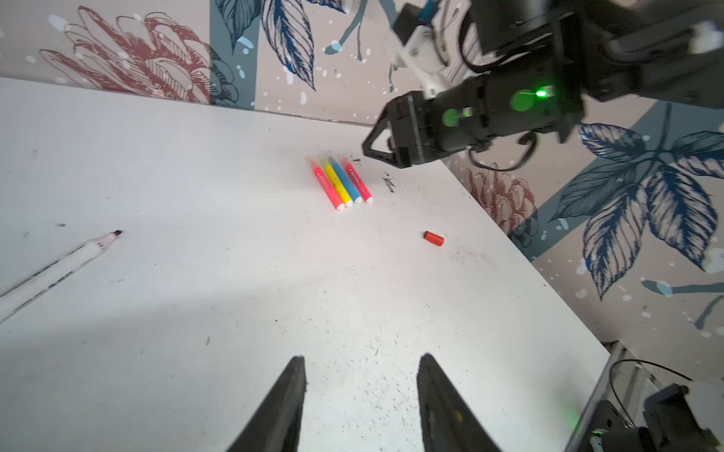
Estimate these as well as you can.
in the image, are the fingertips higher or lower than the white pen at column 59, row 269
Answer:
Lower
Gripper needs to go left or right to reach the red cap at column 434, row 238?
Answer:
Right
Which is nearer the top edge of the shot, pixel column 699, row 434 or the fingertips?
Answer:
The fingertips
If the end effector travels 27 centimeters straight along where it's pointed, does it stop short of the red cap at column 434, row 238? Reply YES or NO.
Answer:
YES
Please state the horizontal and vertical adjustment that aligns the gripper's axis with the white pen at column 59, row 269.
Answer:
Left: 27.2 centimeters, then down: 5.4 centimeters
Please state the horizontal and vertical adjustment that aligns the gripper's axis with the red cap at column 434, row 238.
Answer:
Right: 14.9 centimeters, then down: 16.6 centimeters
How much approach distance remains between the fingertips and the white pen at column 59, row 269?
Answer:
13.0 centimeters
